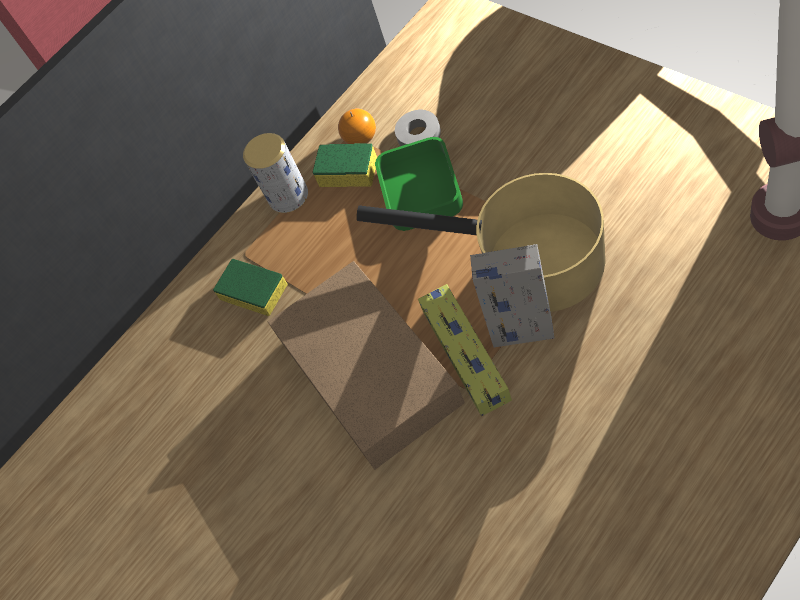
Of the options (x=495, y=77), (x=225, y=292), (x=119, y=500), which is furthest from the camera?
(x=495, y=77)

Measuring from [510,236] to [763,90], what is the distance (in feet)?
4.818

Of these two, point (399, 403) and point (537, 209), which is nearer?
point (399, 403)

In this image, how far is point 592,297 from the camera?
1375mm

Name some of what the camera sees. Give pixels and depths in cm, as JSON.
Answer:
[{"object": "box", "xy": [367, 364], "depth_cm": 132.7}]

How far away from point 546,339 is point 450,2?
68.9 cm

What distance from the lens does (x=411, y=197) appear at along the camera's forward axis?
1527mm

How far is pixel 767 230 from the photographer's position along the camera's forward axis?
1344 millimetres

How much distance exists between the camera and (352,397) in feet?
4.287

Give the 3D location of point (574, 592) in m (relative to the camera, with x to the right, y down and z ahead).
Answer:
(0.206, 0.345, 1.181)

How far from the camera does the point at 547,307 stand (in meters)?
1.283

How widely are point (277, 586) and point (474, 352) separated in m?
0.392

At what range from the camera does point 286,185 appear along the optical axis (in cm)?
151.5

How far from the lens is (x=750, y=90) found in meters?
2.613

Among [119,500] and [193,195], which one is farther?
[193,195]

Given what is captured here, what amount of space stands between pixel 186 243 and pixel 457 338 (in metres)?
0.738

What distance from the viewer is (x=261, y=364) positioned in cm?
144.1

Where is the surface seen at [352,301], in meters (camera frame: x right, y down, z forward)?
(-0.066, 0.002, 1.383)
